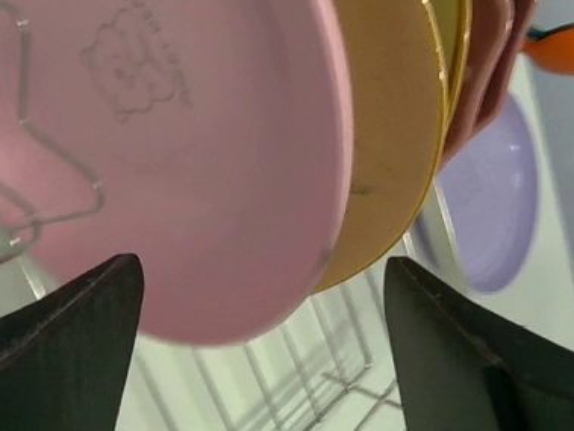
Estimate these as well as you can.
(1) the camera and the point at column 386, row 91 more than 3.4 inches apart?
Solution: yes
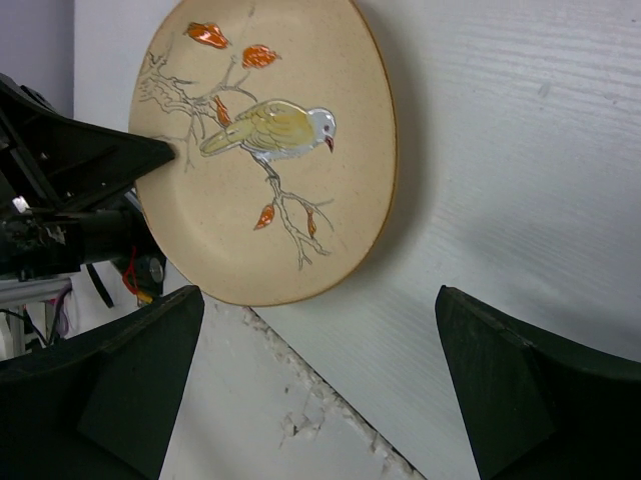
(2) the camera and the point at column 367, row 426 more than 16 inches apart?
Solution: no
